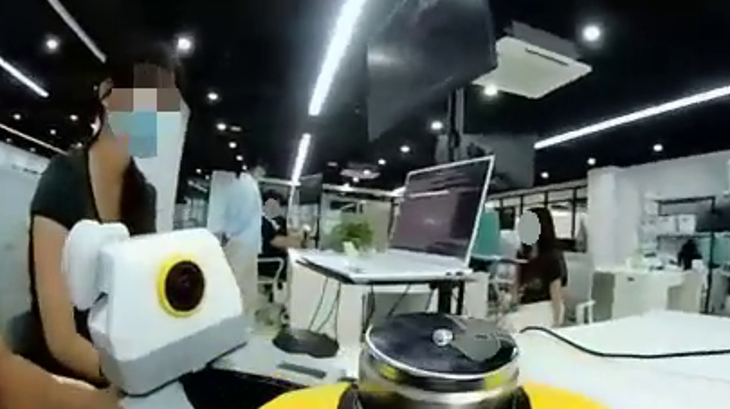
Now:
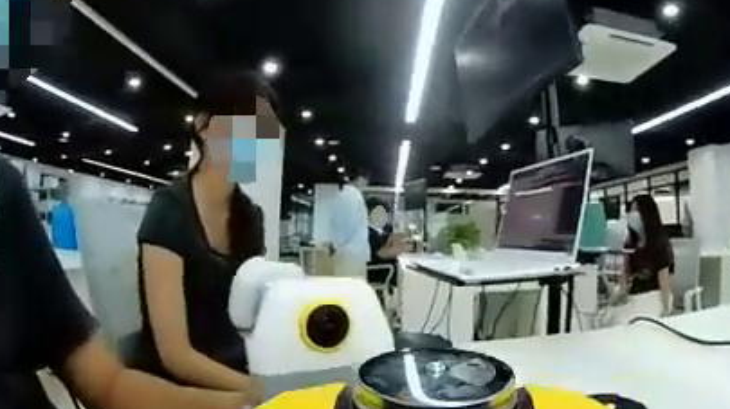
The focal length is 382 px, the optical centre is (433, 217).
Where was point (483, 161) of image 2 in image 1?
[382, 161]
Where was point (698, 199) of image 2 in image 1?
[594, 216]
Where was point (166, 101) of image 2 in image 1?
[79, 68]
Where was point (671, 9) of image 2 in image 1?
[592, 33]
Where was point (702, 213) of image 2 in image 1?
[597, 230]
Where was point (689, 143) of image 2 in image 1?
[590, 162]
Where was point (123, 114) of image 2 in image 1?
[36, 77]
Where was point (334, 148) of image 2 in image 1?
[235, 135]
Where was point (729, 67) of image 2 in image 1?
[641, 94]
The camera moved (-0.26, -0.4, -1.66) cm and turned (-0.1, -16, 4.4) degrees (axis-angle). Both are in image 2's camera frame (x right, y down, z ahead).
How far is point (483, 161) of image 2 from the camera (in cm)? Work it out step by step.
In image 1: (382, 161)
Lens distortion: small
Corrected for the turn = (382, 161) rotated by (0.1, 16, -4.4) degrees = (485, 160)
Disparity in x = 485 - 483 = 2 px, too small to triangulate
Depth by eye ≈ 578.2 cm
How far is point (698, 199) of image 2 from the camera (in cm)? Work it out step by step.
In image 1: (594, 216)
Lens distortion: too large to triangulate
Depth by eye ≈ 468.9 cm
